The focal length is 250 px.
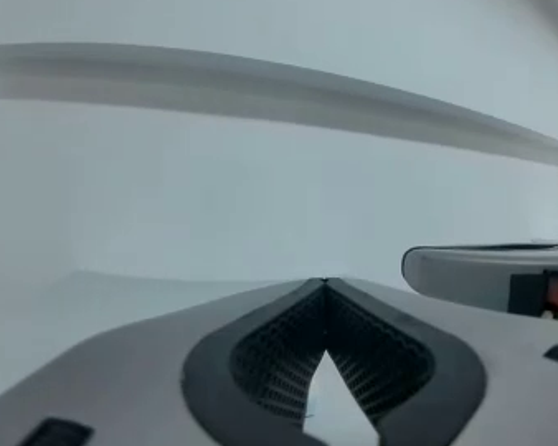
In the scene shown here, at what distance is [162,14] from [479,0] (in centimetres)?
159.7

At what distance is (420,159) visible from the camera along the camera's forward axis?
3.194 ft

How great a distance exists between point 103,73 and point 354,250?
112.4cm

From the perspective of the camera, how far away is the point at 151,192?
0.789 metres

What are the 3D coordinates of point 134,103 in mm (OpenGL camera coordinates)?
(-494, 367, -721)

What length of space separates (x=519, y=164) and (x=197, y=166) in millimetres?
1890

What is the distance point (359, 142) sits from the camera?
90.2 centimetres

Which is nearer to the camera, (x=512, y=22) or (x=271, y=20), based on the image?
(x=271, y=20)

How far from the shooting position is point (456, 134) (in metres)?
0.995

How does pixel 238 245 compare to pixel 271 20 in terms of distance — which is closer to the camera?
pixel 271 20

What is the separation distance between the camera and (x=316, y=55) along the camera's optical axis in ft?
2.171

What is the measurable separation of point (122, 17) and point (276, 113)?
58.9 centimetres

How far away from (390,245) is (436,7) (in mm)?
1125

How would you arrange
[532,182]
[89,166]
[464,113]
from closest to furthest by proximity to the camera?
1. [89,166]
2. [464,113]
3. [532,182]

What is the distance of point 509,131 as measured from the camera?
973 mm

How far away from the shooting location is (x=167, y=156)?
2.555 feet

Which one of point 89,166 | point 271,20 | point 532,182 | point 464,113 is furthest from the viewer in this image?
point 532,182

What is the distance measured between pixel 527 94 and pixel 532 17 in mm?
888

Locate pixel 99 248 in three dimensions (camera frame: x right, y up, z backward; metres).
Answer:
(-0.596, -0.110, -0.784)

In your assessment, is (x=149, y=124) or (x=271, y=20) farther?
(x=149, y=124)

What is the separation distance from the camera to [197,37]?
0.586 m

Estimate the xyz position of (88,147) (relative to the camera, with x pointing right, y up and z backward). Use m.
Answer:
(-0.640, 0.210, -0.718)

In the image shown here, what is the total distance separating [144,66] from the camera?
0.689 meters
